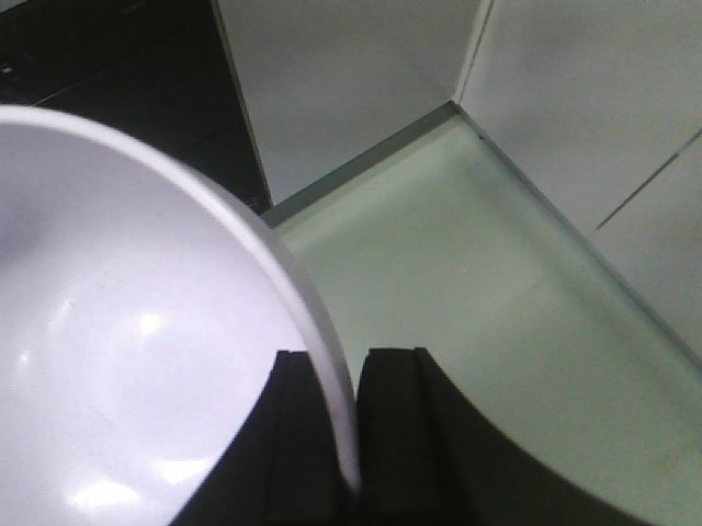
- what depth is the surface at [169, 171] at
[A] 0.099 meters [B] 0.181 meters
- A
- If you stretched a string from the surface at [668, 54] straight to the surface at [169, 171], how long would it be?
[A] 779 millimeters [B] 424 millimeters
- A
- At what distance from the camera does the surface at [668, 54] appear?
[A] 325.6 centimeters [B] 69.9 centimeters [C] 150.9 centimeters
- B
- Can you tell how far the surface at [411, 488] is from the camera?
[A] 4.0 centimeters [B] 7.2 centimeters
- B
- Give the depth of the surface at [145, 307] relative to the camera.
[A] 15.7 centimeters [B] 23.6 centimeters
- A
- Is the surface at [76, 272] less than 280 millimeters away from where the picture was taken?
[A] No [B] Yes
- B
